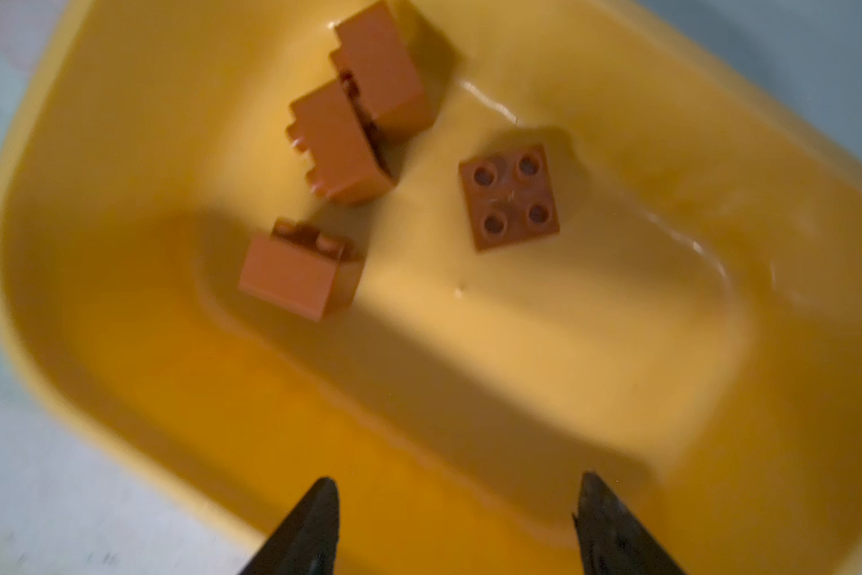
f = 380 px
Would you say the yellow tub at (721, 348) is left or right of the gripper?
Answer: The side of the gripper that the yellow tub at (721, 348) is on is the right.
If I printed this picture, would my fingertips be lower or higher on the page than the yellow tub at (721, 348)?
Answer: In the picture, the fingertips appear lower than the yellow tub at (721, 348).
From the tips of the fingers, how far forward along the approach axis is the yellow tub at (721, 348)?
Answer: Along where the gripper points, the separation between its tips and the yellow tub at (721, 348) is 6.9 cm.
